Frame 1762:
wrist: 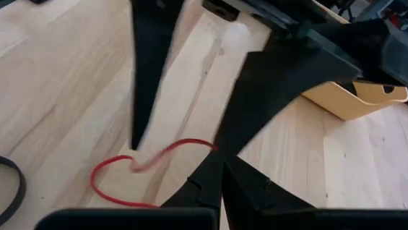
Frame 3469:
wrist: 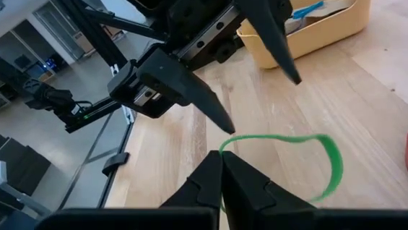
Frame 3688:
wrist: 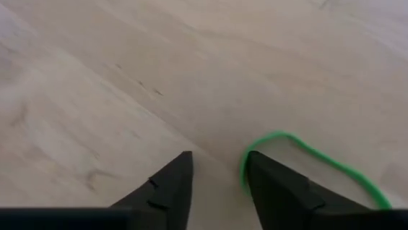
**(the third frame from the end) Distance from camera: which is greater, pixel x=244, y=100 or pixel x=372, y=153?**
Pixel x=372, y=153 is the more distant one.

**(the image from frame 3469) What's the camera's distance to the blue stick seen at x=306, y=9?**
The camera is 15.9 inches from the blue stick seen at x=306, y=9.

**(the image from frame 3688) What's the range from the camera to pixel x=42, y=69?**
Around 4.4 inches.

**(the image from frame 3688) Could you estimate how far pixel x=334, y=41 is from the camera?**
Maybe 4.6 inches.

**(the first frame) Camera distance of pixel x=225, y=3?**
The depth is 4.7 inches.

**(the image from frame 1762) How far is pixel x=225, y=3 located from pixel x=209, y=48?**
Somewhere around 9.1 inches.

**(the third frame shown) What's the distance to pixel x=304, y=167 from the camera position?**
Looks like 4.2 inches.

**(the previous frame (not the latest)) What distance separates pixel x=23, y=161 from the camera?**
Pixel x=23, y=161 sits about 96.3 inches away.

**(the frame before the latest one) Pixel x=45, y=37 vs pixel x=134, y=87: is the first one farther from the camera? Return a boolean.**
True

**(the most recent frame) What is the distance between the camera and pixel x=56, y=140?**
It's roughly 4.2 inches from the lens.

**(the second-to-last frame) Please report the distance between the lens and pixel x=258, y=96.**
14.9 inches from the camera.

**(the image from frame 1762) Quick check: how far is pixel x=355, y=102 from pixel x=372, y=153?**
Estimated: 3.6 inches.

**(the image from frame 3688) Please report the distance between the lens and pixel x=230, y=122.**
Estimated at 4.3 inches.

